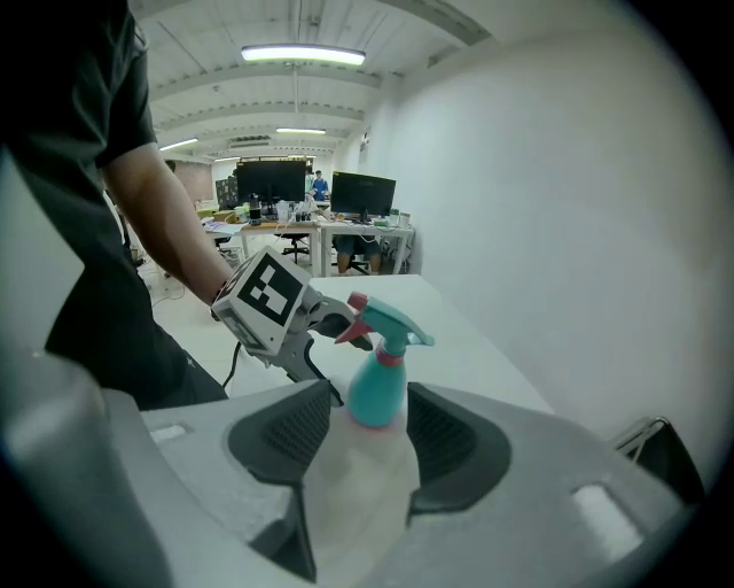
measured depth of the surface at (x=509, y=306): 92 cm.
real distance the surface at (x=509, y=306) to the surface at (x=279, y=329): 125 cm.
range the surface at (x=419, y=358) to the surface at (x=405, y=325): 25 cm.
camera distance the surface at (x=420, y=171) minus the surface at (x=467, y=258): 33 cm.
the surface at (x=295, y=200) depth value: 141 cm.
